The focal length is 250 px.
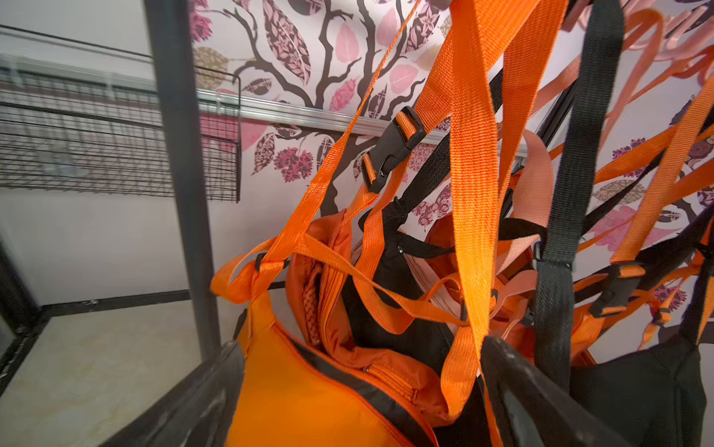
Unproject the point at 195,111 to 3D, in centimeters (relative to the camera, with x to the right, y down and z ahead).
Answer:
(-8.8, -5.1, 13.3)

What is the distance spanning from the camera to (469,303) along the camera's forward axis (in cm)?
13.5

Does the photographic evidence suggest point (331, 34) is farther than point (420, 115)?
Yes

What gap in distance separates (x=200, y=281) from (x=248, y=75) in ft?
1.205

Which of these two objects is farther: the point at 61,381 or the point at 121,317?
the point at 121,317

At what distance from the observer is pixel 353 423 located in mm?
239

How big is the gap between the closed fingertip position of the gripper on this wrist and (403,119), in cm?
16.7

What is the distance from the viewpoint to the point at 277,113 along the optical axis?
45.7 centimetres

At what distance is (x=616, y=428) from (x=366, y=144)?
554mm

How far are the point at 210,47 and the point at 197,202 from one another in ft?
1.170

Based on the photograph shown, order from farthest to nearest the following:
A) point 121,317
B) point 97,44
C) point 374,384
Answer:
point 121,317, point 97,44, point 374,384

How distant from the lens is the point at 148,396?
0.412 meters

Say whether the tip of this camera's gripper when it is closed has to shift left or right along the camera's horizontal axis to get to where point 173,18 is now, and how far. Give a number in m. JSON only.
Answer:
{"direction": "left", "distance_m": 0.084}

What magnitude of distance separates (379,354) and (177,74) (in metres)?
0.319

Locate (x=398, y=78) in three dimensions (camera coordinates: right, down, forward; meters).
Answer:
(0.082, -0.270, 0.530)

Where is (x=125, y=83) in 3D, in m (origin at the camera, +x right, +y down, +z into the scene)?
(-0.335, -0.175, 0.356)

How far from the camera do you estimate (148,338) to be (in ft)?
1.577

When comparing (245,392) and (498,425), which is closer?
(498,425)

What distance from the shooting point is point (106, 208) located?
0.448 meters

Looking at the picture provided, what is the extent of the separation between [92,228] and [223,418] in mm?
578

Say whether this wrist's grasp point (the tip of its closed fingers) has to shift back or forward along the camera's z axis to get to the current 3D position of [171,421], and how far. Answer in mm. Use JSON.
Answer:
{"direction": "back", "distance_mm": 34}

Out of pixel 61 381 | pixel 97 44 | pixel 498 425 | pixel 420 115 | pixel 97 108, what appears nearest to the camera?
pixel 498 425

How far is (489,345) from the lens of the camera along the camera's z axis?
0.092 meters

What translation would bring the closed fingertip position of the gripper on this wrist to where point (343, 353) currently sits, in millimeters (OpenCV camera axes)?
(-20, 108, 209)

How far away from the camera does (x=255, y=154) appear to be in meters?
0.507

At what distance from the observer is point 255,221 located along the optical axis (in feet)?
1.911

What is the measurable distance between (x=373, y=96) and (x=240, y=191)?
34.2 centimetres
